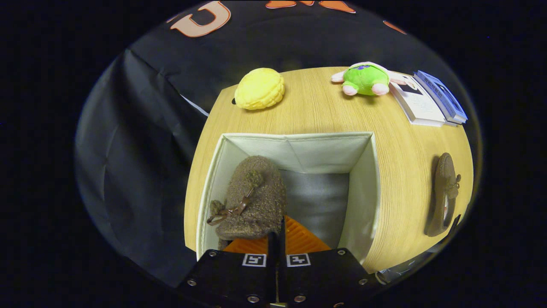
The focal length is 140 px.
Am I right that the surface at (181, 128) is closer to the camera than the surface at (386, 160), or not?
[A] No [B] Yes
[A]
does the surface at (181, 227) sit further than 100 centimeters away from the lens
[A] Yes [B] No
[B]
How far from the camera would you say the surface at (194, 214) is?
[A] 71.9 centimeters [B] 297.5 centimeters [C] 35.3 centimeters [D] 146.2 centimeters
[C]
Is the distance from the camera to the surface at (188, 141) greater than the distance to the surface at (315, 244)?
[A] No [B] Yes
[B]
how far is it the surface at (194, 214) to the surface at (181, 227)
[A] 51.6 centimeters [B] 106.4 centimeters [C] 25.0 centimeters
[A]
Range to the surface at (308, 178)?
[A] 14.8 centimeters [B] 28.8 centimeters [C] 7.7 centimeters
[B]
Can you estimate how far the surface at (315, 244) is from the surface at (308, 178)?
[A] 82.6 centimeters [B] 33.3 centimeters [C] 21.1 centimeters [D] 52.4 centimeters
[C]
